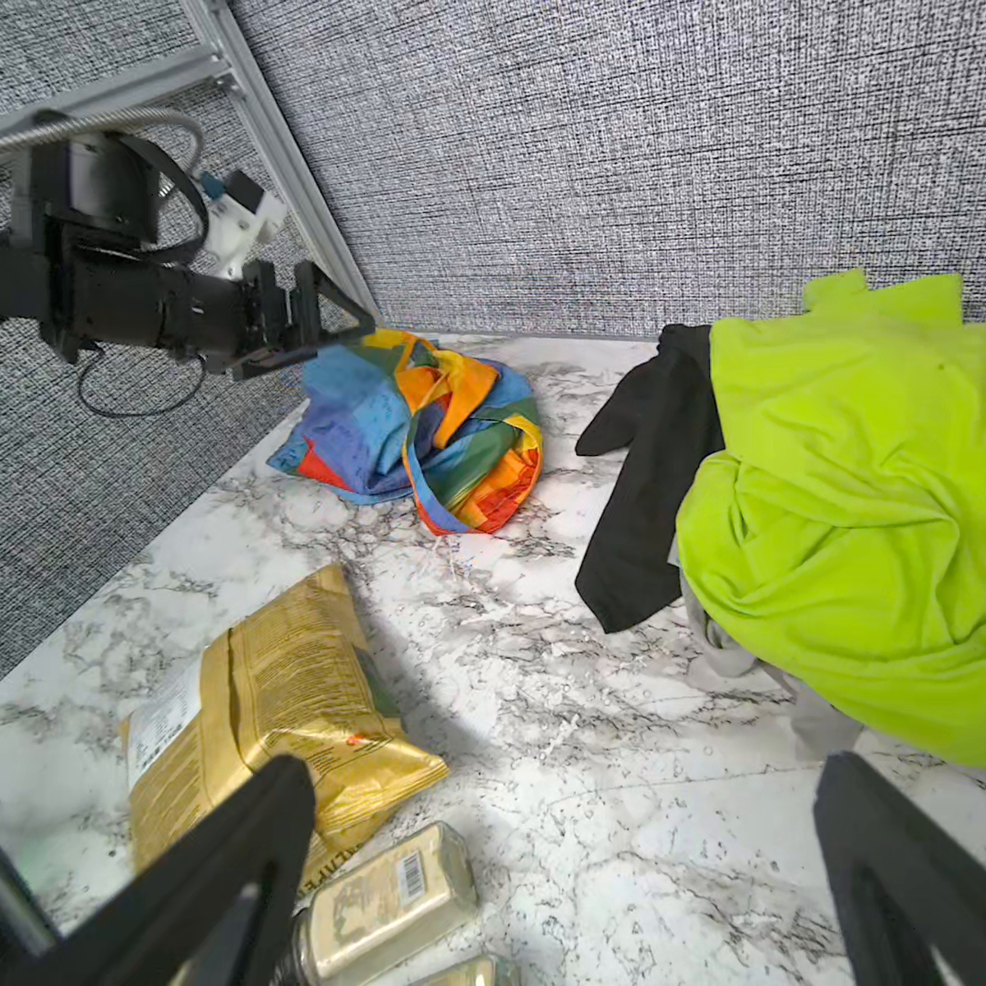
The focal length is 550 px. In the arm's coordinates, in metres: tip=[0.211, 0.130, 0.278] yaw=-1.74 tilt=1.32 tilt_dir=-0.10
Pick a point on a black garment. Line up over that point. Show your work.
Black garment: at (657, 416)
Where the gripper would land: below the picture
Gap right in the picture ≈ 0.035 m
Gap up in the picture ≈ 0.359 m
Picture right, in the arm's axes = (cos(yaw), sin(yaw)) = (cos(-1.74), sin(-1.74)) = (-0.168, -0.986)
Picture up, in the arm's axes = (-sin(yaw), cos(yaw)) = (0.986, -0.168)
Move = gap right * picture right + gap up * picture up = 0.035 * (-0.168, -0.986) + 0.359 * (0.986, -0.168) = (0.348, -0.095) m
Goal = tip + move = (0.211, 0.130) + (0.348, -0.095) = (0.559, 0.035) m
Length of the move = sqrt(0.348^2 + (-0.095)^2) = 0.361 m
Lined up before moving (within 0.02 m)? 0.361 >= 0.02, so no
